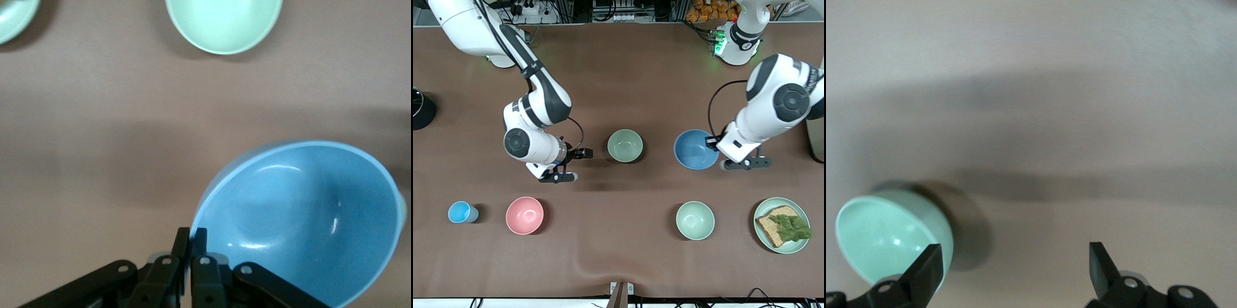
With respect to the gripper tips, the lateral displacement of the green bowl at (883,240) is 16.5 cm to the left.
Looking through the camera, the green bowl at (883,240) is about 29.2 cm away.
